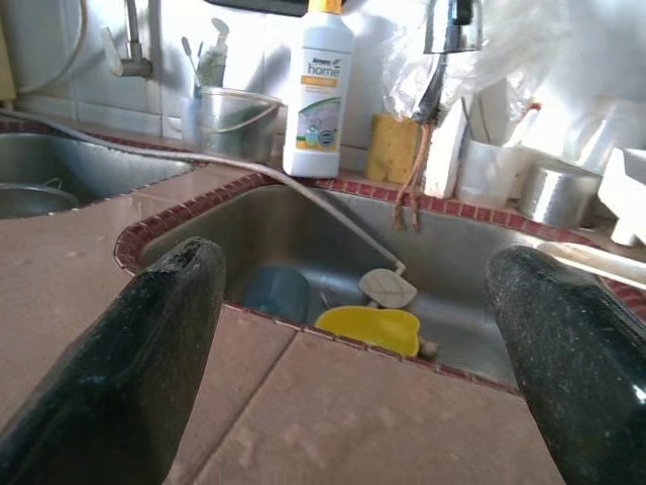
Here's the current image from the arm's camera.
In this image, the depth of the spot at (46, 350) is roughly 21.2 centimetres.
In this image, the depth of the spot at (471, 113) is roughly 49.6 centimetres.
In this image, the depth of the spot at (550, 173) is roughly 49.2 centimetres.
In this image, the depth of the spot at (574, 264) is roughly 37.8 centimetres.
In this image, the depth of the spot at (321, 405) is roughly 19.7 centimetres.
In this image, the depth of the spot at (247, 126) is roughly 54.5 centimetres.
